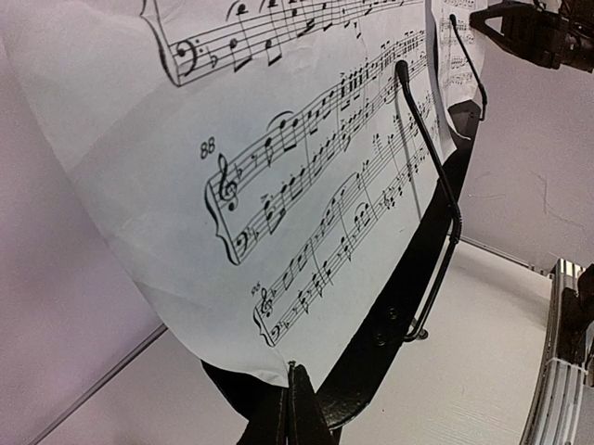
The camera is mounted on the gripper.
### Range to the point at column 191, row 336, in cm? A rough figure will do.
About 6 centimeters.

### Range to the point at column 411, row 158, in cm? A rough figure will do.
About 15 centimeters.

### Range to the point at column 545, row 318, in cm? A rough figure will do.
About 52 centimeters.

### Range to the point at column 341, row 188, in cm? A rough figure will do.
About 10 centimeters.

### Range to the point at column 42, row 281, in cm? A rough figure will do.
About 39 centimeters.

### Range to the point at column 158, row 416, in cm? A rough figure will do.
About 46 centimeters.

